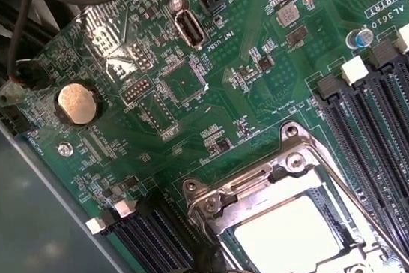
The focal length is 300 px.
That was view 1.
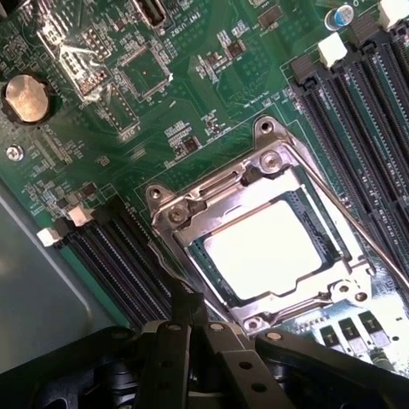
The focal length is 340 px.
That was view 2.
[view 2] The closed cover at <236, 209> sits 14.5 cm from the camera.
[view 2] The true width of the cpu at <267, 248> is 4.2 cm.
